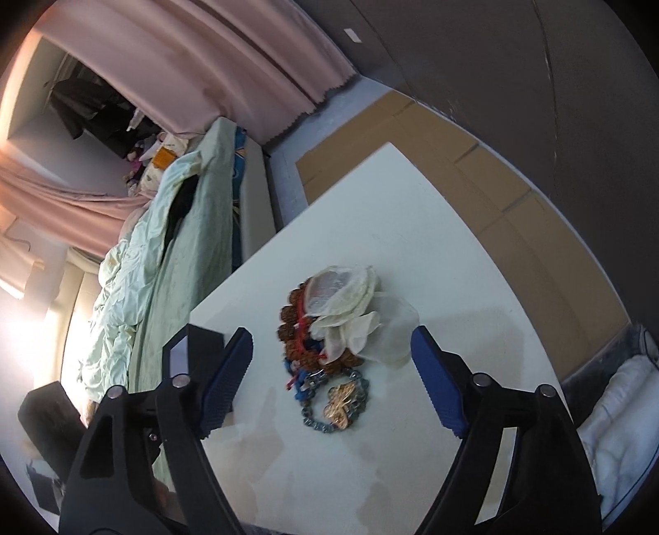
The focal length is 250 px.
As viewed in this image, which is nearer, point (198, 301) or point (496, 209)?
point (198, 301)

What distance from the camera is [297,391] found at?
0.20 metres

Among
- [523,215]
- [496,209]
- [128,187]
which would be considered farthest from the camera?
[128,187]

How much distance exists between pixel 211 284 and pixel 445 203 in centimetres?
51.9

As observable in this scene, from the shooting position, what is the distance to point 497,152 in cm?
62.6

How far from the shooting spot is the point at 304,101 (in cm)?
134.8

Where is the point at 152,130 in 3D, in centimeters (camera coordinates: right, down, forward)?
(-192.7, -144.7, 195.5)

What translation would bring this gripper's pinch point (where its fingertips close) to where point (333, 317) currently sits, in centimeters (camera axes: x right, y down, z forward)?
(0.2, 0.3, 5.8)

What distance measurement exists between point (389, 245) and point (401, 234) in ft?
0.05

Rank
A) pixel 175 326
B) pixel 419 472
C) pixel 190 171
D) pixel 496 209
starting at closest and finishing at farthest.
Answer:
pixel 419 472, pixel 175 326, pixel 496 209, pixel 190 171

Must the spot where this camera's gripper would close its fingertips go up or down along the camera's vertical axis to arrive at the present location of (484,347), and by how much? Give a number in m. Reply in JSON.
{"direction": "down", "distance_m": 0.020}

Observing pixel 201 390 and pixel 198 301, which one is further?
pixel 198 301

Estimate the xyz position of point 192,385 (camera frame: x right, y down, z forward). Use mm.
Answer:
(-46, 41, 69)

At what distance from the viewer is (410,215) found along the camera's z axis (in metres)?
0.22

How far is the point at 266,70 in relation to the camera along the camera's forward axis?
1.10 metres

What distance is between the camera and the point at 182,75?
0.98 metres

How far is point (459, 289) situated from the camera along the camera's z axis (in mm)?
169

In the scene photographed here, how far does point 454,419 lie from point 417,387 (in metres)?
0.11

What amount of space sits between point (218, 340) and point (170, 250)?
21.51 inches

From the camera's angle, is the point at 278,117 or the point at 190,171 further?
the point at 278,117

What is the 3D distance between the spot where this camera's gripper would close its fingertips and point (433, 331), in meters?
0.09

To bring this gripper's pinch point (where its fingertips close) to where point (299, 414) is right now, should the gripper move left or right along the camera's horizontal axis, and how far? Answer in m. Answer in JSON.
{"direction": "left", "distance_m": 0.031}

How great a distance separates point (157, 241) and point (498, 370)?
36.30 inches

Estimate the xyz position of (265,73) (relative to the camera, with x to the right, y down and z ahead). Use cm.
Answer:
(-37.5, -110.5, 112.2)

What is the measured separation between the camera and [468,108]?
0.61 m

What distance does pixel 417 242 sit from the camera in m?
0.21

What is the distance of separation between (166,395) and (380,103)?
4.541 feet
